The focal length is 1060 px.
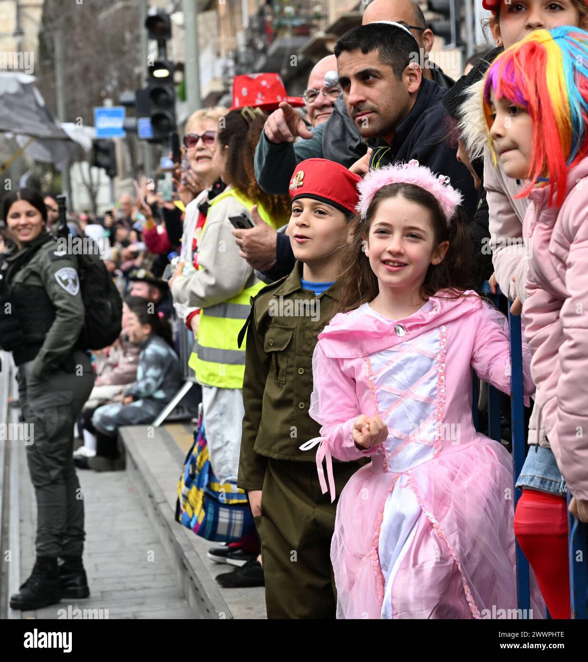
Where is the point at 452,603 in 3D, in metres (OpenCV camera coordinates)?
(0.43, 0.74, 2.89)

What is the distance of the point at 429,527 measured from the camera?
114 inches

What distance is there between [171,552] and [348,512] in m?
4.29

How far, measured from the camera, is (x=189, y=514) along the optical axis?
5.82 metres

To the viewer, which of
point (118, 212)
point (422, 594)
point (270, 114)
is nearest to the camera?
point (422, 594)

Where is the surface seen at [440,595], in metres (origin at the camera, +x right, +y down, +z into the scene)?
(0.39, 0.71, 2.87)

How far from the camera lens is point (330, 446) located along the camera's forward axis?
3074mm

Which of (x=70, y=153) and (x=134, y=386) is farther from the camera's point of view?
(x=70, y=153)

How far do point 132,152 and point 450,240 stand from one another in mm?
32024

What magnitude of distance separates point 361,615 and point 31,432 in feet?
12.3

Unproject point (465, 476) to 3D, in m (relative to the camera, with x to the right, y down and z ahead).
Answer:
(0.48, 0.41, 2.96)

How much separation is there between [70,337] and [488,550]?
3892 millimetres

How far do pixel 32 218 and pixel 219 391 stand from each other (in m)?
1.97

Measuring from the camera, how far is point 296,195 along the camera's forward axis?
3836 millimetres

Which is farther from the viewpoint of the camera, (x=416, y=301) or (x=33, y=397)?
(x=33, y=397)

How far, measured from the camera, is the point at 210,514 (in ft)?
18.5

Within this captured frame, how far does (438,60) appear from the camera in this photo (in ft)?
25.1

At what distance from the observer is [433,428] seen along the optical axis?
120 inches

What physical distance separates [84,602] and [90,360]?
1500 millimetres

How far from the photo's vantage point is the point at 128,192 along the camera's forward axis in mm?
46656

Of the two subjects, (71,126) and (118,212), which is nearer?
(71,126)

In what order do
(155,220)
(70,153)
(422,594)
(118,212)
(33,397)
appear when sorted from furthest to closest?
(118,212) > (70,153) > (155,220) > (33,397) > (422,594)

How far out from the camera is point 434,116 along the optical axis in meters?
3.67
